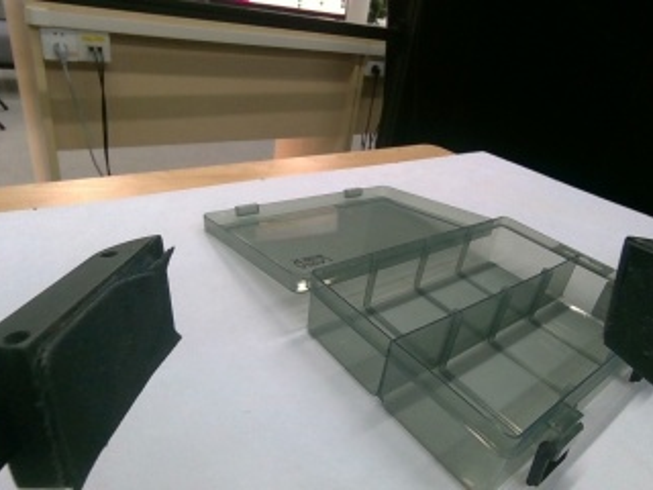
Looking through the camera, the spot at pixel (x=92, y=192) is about 414mm away.
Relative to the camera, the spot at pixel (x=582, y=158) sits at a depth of 842mm.
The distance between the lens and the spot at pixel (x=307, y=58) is 1618mm.
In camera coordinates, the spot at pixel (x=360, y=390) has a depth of 227mm.
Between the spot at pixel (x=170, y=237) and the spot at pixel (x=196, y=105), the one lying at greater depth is the spot at pixel (x=196, y=105).
